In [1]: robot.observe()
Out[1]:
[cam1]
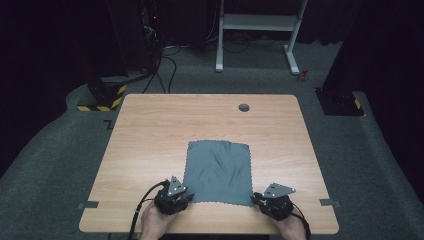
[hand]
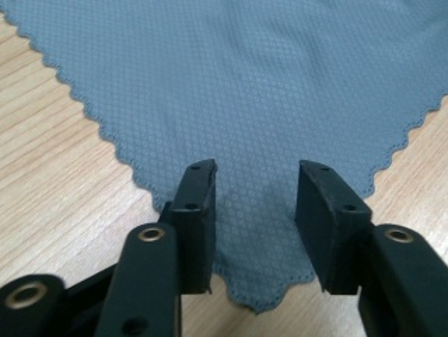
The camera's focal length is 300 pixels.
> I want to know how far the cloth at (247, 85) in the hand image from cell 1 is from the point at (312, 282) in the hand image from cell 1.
3.4 inches
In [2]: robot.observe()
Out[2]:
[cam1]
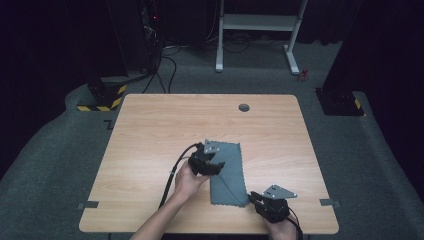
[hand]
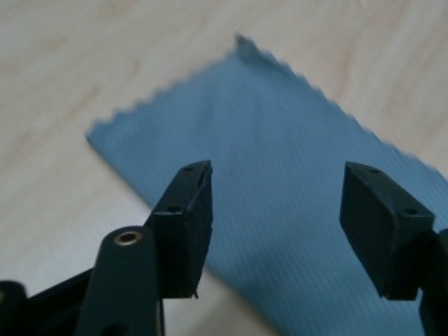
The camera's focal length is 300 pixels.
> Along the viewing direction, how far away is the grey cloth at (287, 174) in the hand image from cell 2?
6.5 inches
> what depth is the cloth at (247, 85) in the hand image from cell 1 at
5.4 inches
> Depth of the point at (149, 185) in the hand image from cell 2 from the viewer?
6.6 inches
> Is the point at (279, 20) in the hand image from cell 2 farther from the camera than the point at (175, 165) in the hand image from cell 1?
yes
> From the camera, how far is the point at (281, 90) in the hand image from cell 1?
5.3 inches
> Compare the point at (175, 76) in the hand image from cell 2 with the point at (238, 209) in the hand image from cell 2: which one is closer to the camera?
the point at (238, 209) in the hand image from cell 2
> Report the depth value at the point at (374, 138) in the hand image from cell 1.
4.8 inches
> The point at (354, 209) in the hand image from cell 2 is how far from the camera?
3.5 inches
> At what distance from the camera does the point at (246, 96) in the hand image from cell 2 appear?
7.6 inches
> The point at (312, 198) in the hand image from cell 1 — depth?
3.2 inches
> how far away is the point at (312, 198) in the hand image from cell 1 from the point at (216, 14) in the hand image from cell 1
4.8 inches
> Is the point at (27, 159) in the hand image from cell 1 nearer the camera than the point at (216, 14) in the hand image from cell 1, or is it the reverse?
the point at (27, 159) in the hand image from cell 1
